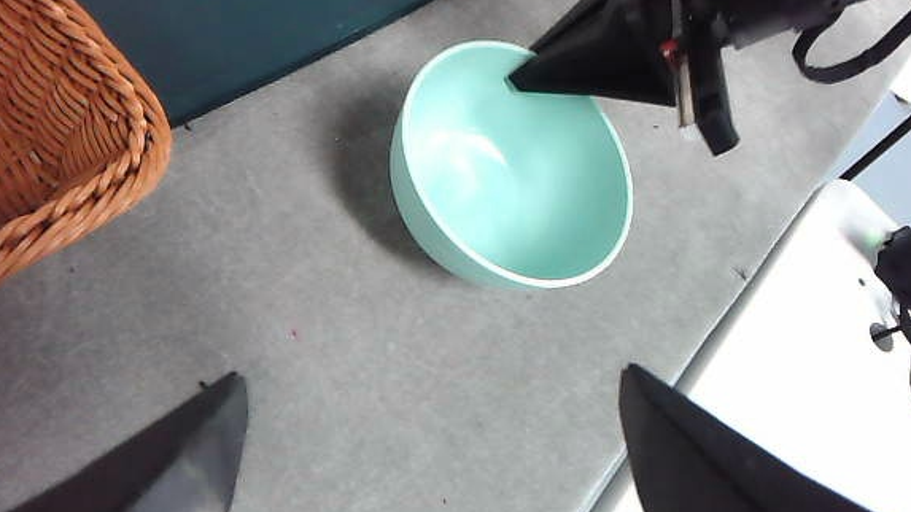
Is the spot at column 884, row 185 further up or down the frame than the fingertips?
Up.
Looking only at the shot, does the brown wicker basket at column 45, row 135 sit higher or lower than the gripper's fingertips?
Higher.
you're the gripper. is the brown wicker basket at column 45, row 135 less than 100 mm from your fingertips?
No.
